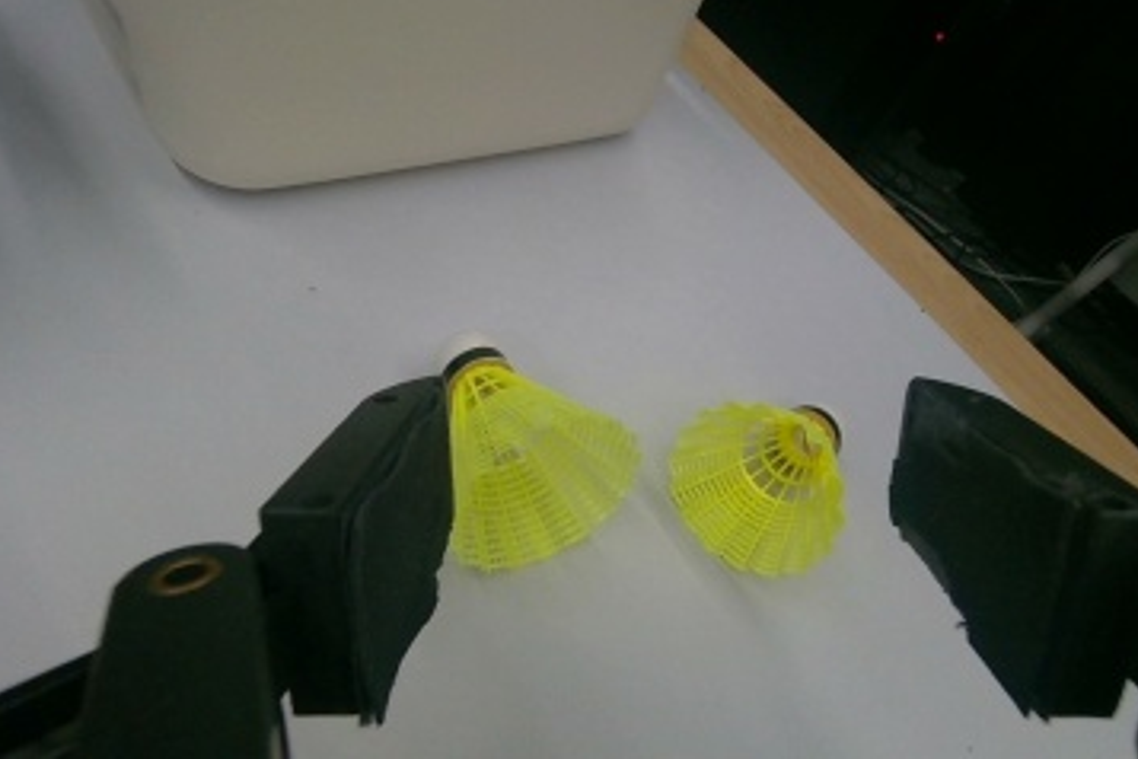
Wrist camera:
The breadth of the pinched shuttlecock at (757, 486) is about 0.062 metres.
